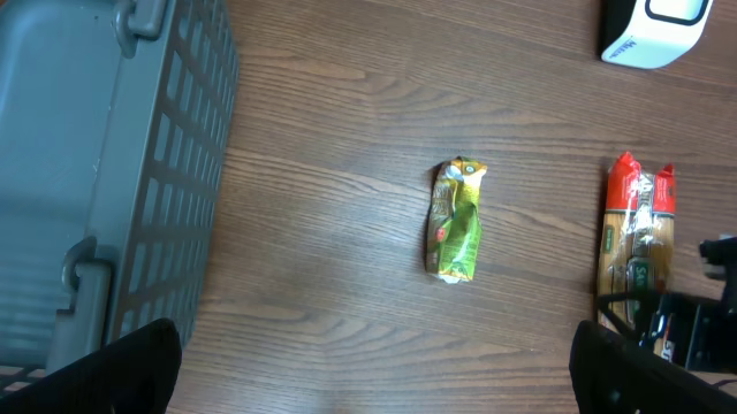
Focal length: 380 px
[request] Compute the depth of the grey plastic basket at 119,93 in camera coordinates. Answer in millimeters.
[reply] 177 mm
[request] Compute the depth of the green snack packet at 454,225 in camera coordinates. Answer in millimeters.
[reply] 393 mm
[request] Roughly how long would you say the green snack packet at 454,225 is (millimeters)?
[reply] 136 mm
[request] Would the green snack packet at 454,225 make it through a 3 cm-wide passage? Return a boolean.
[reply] false
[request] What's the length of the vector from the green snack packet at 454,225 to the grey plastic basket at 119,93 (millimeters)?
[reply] 309 mm
